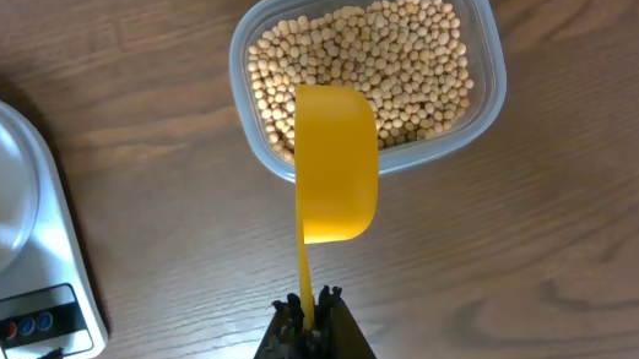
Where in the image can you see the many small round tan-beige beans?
(366, 54)

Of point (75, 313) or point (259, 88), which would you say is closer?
point (259, 88)

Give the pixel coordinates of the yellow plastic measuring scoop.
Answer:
[336,158]

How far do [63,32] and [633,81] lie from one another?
445 mm

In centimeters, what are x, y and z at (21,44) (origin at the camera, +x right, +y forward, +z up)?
(-23.0, 29.7, 10.4)

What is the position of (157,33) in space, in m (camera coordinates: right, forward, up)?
(-0.124, 0.303, 0.112)

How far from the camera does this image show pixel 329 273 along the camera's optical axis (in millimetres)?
311

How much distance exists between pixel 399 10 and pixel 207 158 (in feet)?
0.562

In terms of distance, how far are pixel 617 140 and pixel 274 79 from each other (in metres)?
0.275

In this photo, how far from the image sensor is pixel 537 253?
0.320 meters

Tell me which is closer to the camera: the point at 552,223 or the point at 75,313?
the point at 75,313

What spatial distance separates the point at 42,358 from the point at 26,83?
20.3cm

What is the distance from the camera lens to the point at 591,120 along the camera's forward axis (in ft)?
1.057

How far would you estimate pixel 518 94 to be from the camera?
31.9 centimetres

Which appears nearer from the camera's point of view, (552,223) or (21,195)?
(21,195)

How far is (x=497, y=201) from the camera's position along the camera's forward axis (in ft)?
1.043

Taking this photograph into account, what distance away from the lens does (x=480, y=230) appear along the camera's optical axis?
1.040 ft

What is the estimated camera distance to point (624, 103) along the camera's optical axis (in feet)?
1.062

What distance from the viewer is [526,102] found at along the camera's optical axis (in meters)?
0.319

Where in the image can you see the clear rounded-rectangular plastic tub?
[485,79]
